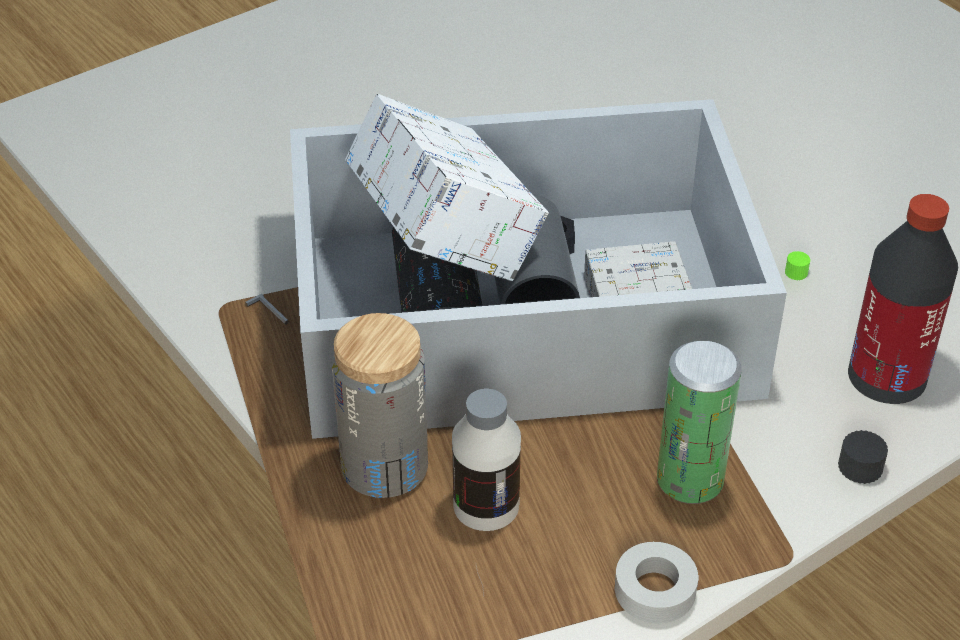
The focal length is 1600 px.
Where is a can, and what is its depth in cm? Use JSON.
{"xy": [698, 421], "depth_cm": 118.4}
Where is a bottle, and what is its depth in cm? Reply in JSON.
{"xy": [486, 463], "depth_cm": 118.0}
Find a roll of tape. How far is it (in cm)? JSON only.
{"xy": [650, 600], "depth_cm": 116.2}
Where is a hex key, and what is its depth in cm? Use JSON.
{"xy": [268, 306], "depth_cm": 141.3}
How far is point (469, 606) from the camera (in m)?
1.182
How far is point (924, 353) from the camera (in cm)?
129.7
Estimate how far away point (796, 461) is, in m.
1.286
